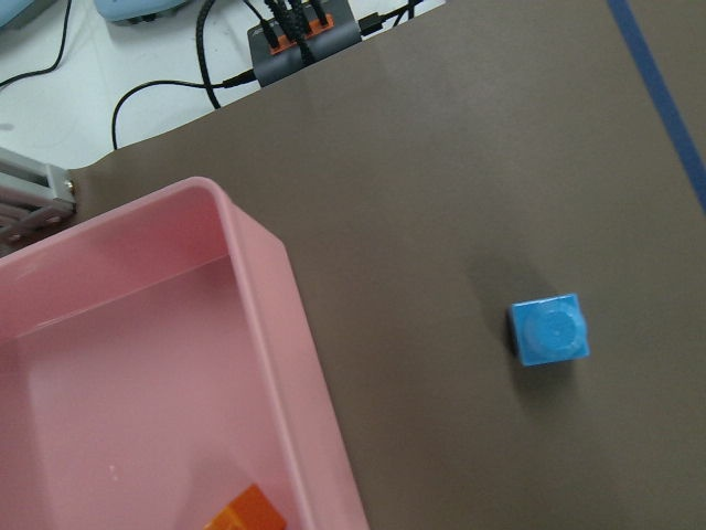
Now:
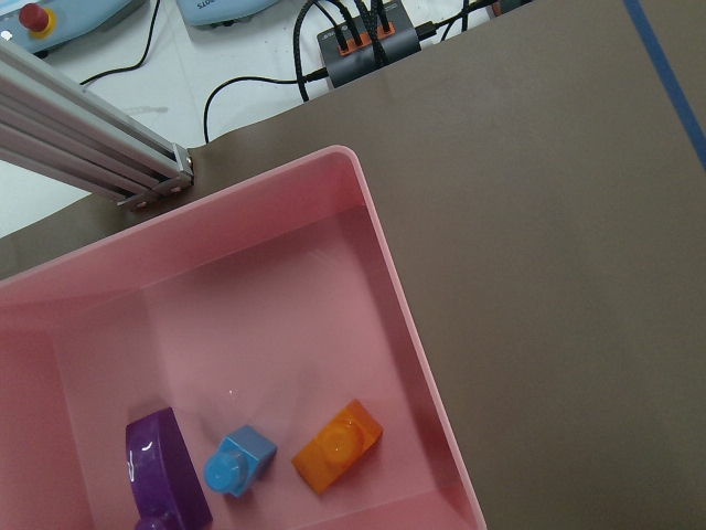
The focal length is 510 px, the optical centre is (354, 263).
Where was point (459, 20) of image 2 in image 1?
[407, 11]
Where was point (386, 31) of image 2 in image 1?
[323, 25]
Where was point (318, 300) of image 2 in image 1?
[216, 360]
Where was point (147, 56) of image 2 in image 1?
[62, 57]
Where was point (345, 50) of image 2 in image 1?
[276, 48]
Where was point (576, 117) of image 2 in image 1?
[538, 132]
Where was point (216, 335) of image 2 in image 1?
[97, 399]
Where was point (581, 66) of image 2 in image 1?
[546, 66]
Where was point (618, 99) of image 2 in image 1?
[591, 109]
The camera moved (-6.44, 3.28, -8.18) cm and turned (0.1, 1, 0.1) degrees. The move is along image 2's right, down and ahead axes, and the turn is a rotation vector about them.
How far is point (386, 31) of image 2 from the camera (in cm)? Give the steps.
Match in image 1: (323, 25)
Lens distortion: small
With the camera's turn undone = (323, 25) rotated by (-0.1, -1, -0.1) degrees = (314, 26)
Parallax in x = 314 − 386 = -72 px
Pixels from centre = 314 − 354 = -40 px
Depth = (focal length × move right − pixels from centre × move ahead) / parallax = (510 × (-6.44) − (-40) × (-8.18)) / (-72) = (-3284.4 − 327.2) / (-72) = -3611.6 / (-72) = 50.2 cm
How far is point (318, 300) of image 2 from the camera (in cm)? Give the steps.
Match in image 1: (216, 360)
Lens distortion: small
With the camera's turn undone = (216, 360) rotated by (-0.1, -1, -0.1) degrees = (207, 362)
Parallax in x = 207 − 318 = -111 px
Pixels from centre = 207 − 354 = -147 px
Depth = (focal length × move right − pixels from centre × move ahead) / parallax = (510 × (-6.44) − (-147) × (-8.18)) / (-111) = (-3284.4 − 1202.46) / (-111) = -4486.86 / (-111) = 40.4 cm
